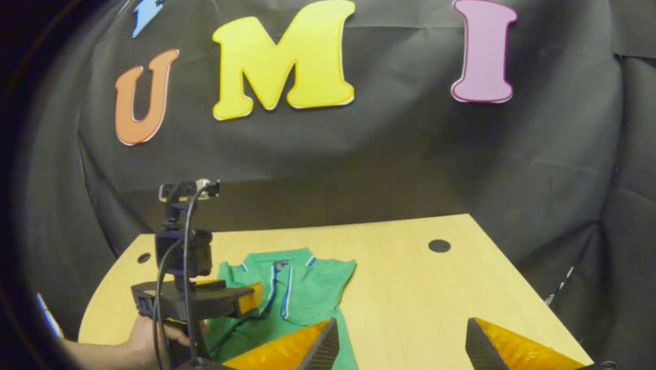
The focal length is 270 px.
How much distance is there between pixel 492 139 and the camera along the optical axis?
529 mm

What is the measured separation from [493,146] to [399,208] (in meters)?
0.304

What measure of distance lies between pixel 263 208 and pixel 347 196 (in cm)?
22.8

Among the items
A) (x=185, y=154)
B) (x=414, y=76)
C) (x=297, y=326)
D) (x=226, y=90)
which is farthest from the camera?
(x=185, y=154)

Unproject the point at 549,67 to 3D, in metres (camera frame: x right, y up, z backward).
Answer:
(0.496, 0.356, -0.408)

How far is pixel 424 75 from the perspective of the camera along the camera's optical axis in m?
0.488

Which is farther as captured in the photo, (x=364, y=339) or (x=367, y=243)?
(x=367, y=243)

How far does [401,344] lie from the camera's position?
1.054ft

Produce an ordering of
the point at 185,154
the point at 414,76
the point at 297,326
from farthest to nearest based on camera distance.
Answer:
the point at 185,154 → the point at 414,76 → the point at 297,326

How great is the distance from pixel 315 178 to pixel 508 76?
52.7 cm

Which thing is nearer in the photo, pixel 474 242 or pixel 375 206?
pixel 474 242

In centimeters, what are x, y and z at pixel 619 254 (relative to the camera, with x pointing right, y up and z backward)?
(72.1, -18.6, -32.6)

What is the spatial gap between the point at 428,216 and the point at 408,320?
384 mm

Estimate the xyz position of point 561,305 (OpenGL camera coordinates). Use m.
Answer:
(0.747, -0.454, -0.519)

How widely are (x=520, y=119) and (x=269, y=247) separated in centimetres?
71.8

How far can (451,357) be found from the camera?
10.74 inches

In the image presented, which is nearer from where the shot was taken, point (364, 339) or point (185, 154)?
point (364, 339)

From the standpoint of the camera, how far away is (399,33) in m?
0.467

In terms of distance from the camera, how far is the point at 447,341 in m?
0.304

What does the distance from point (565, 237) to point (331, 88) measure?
2.482 ft

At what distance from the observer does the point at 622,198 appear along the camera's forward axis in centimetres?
33.9

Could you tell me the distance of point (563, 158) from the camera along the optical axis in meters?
0.464

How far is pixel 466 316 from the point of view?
340mm
